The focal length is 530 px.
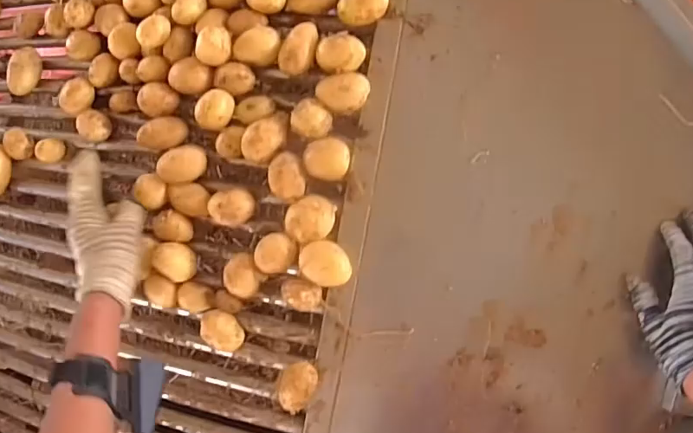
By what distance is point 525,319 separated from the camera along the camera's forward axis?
0.477 metres

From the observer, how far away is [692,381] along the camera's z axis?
1.243 feet

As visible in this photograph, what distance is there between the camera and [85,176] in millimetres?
474

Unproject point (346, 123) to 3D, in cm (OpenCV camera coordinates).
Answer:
(0.0, -8.7, 49.6)

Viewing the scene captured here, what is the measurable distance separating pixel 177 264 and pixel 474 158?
298 millimetres

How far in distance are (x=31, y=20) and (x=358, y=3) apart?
40.7 cm

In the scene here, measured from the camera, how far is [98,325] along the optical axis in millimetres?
419

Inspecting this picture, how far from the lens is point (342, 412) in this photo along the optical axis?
48.3 cm

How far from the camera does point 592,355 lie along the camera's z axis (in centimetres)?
46.5

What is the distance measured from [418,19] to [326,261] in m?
0.253

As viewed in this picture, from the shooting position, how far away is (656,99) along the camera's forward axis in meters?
0.468

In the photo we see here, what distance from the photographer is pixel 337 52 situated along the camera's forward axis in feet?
1.551

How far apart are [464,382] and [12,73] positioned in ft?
1.998

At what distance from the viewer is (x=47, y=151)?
1.741 ft

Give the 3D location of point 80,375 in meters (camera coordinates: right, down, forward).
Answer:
(-0.213, 0.122, 0.371)

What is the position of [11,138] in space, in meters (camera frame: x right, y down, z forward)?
(-0.387, -0.100, 0.525)
